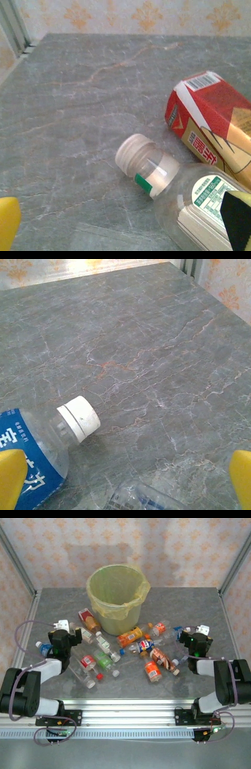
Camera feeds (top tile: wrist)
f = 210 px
<question>Is the red-and-gold bottle at [225, 125] at a distance of less than 8 cm from the tips of the gripper fingers? Yes or no?</question>
<answer>no</answer>
